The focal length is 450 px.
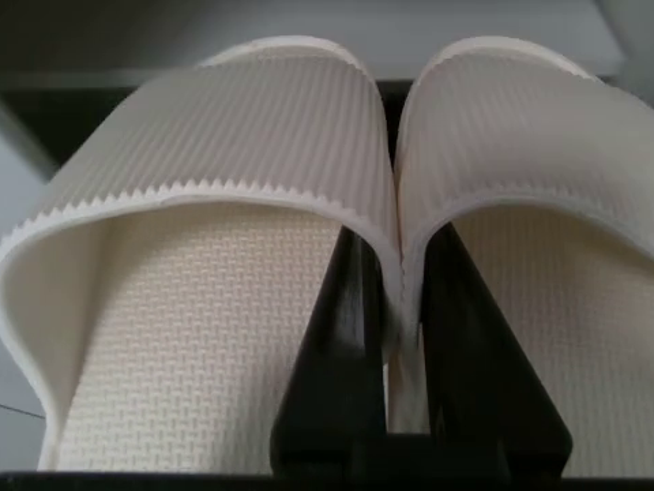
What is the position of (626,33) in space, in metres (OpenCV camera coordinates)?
(0.178, -0.127, 0.252)

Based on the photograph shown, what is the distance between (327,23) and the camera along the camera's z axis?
10.01 inches

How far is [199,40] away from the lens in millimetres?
257

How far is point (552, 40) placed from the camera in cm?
27.2

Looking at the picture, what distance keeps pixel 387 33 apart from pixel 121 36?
0.150 metres

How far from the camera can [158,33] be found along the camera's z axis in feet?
0.858

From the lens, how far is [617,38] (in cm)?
26.1

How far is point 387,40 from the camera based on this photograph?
251 mm

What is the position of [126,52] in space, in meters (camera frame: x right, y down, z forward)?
(-0.111, -0.107, 0.260)

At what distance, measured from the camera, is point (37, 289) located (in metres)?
0.128

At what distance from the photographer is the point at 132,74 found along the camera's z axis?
257mm

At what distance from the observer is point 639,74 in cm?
24.5

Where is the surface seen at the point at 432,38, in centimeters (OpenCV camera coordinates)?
(6.0, -11.8, 25.2)
